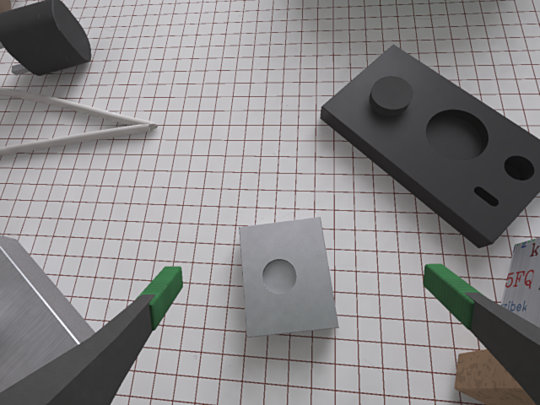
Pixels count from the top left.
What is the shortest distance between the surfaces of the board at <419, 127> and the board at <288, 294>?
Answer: 55 mm
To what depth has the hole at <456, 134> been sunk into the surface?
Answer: 7 mm
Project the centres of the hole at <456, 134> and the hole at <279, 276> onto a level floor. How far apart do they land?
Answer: 138 mm
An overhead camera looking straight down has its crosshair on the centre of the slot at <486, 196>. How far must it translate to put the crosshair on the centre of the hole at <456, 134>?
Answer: 42 mm
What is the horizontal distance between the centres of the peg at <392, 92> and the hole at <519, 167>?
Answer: 84 mm
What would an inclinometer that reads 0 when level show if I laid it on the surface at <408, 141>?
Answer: 0 degrees
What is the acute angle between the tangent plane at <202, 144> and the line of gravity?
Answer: 90 degrees
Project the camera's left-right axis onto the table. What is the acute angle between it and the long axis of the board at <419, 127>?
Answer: 48 degrees
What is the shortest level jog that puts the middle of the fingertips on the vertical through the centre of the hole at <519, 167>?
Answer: 142 mm
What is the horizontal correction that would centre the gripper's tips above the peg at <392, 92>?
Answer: 130 mm
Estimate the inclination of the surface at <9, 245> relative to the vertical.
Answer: 0 degrees
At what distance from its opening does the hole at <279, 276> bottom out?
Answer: 4 mm
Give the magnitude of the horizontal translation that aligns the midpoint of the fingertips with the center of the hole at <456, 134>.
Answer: 131 mm
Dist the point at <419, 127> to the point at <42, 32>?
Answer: 268 mm
